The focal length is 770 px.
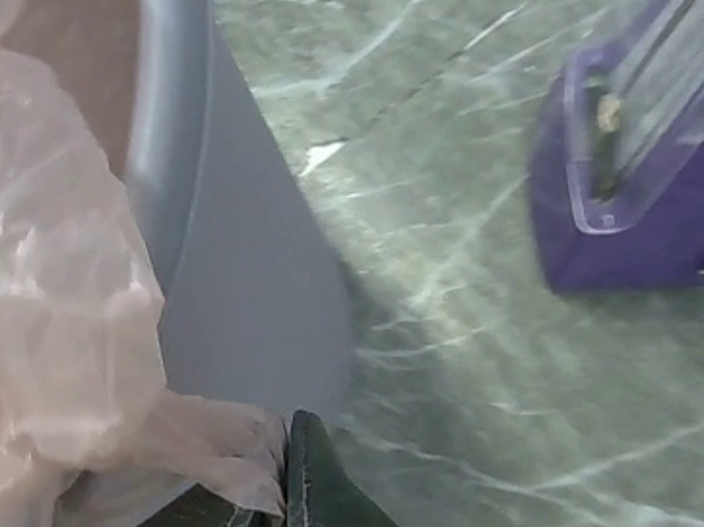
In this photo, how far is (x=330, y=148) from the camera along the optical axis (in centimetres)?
40.4

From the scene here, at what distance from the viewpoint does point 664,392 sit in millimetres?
341

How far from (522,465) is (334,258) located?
131mm

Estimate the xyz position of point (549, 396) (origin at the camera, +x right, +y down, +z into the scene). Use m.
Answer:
(0.091, 0.061, 0.350)

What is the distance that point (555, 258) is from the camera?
336mm

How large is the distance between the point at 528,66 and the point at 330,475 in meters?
0.327

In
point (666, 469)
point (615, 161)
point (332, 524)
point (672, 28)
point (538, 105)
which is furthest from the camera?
point (538, 105)

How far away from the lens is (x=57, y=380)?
4.33 inches

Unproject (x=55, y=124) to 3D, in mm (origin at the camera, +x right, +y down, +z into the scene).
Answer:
(-48, -22, 123)

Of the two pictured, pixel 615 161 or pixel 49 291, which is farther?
pixel 615 161

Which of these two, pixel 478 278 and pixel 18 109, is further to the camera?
pixel 478 278

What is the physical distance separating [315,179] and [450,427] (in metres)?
0.144

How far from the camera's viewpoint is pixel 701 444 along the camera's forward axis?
0.333 m

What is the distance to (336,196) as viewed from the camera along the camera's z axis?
1.301ft

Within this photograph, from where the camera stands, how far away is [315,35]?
423 millimetres

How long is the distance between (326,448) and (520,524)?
0.247 m

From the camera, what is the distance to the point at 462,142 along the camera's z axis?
39.0 cm
